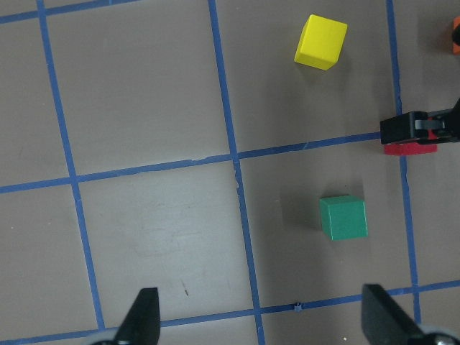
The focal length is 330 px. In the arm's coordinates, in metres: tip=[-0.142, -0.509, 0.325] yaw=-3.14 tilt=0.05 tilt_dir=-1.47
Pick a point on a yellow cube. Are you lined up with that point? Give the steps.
Yellow cube: pixel (323, 34)
Going straight down, the gripper lands at: (243, 199)
Gap right in the picture ≈ 0.102 m
Gap up in the picture ≈ 0.215 m
Picture right, in the arm's axes = (cos(yaw), sin(yaw)) = (cos(-3.14), sin(-3.14)) = (-1.000, -0.002)
Picture up, in the arm's axes = (-sin(yaw), cos(yaw)) = (0.002, -1.000)
Move = gap right * picture right + gap up * picture up = 0.102 * (-1.000, -0.002) + 0.215 * (0.002, -1.000) = (-0.102, -0.215) m
Goal = tip + move = (-0.142, -0.509) + (-0.102, -0.215) = (-0.244, -0.724) m
Distance to move = sqrt((-0.102)^2 + (-0.215)^2) = 0.238 m
Lined up (within 0.02 m)? 0.238 >= 0.02, so no
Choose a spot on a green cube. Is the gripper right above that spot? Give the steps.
Green cube: pixel (343, 222)
Going straight down, the gripper lands at: (243, 199)
Gap right in the picture ≈ 0.131 m
Gap up in the picture ≈ -0.026 m
Picture right, in the arm's axes = (cos(yaw), sin(yaw)) = (cos(-3.14), sin(-3.14)) = (-1.000, -0.002)
Picture up, in the arm's axes = (-sin(yaw), cos(yaw)) = (0.002, -1.000)
Move = gap right * picture right + gap up * picture up = 0.131 * (-1.000, -0.002) + (-0.026) * (0.002, -1.000) = (-0.131, 0.026) m
Goal = tip + move = (-0.142, -0.509) + (-0.131, 0.026) = (-0.273, -0.483) m
Distance to move = sqrt((-0.131)^2 + 0.026^2) = 0.134 m
Lined up (within 0.02 m)? 0.134 >= 0.02, so no
